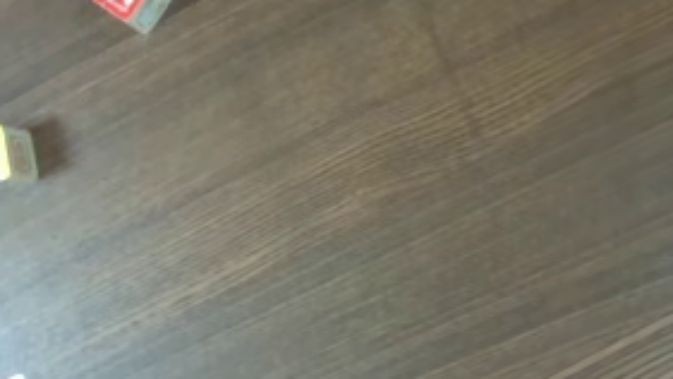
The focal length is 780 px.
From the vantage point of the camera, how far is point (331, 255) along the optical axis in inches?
16.69

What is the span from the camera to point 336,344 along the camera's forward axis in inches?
16.57

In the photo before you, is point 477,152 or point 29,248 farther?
point 29,248

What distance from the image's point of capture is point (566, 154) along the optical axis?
40.9 cm

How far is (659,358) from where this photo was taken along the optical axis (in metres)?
0.397

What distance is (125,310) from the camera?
438 millimetres

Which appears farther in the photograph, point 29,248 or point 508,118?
point 29,248

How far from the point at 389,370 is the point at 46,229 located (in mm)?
207

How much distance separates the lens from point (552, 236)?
408mm

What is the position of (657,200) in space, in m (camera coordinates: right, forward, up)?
(0.170, 0.401, -0.006)

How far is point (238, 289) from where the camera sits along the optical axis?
1.412 feet

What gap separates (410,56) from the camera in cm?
42.4

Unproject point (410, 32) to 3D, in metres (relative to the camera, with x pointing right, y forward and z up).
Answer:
(0.042, 0.425, 0.087)

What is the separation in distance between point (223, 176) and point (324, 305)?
0.090 m

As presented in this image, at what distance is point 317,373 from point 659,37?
0.258 m

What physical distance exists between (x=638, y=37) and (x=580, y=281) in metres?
0.135

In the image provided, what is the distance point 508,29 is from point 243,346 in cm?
22.4

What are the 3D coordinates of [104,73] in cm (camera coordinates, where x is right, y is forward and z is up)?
(-13.2, 44.8, 6.7)

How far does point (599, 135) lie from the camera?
407 millimetres

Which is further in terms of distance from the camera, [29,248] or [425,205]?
[29,248]

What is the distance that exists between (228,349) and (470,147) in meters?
0.170
